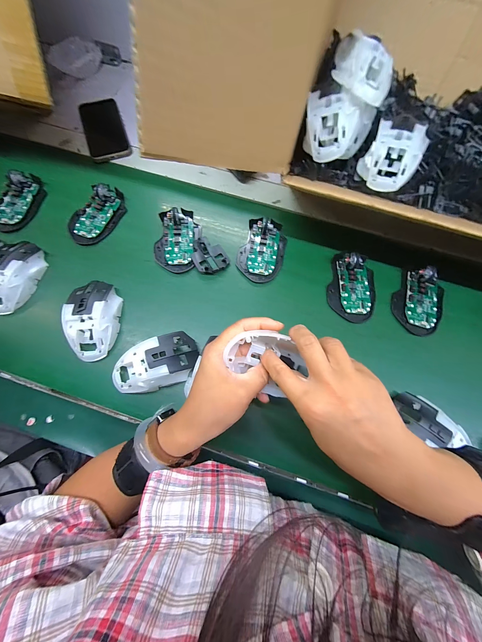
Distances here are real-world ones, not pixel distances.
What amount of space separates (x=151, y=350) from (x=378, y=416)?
0.819 ft

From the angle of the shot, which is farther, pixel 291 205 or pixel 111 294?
pixel 291 205

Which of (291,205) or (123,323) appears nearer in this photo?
(123,323)

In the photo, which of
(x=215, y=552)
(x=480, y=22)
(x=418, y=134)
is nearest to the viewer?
(x=215, y=552)

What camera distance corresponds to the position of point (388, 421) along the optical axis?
0.172 meters

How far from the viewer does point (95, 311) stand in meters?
0.308

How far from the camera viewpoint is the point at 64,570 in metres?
0.183

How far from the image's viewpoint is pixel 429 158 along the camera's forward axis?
0.299 meters

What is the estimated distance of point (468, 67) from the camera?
1.060 ft

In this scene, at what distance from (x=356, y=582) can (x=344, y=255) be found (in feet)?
1.219

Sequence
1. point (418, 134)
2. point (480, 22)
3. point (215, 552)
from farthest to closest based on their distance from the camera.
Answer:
1. point (480, 22)
2. point (418, 134)
3. point (215, 552)

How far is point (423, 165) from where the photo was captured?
29.4 cm

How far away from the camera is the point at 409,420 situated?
0.282 m

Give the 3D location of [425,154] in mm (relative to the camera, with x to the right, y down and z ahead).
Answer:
(241, -217, 298)

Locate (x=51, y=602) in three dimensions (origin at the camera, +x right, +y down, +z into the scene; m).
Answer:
(-0.124, 0.184, 0.150)

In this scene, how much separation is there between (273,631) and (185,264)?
0.371 metres

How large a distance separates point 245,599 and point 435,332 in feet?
1.254

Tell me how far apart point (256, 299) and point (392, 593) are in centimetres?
30.9

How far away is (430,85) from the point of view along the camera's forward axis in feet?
1.118

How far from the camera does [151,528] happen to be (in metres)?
0.178

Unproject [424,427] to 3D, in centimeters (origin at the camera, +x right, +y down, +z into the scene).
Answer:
(21.8, 12.6, 27.2)

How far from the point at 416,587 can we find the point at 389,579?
1.9cm

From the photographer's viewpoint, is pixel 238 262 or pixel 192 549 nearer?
pixel 192 549
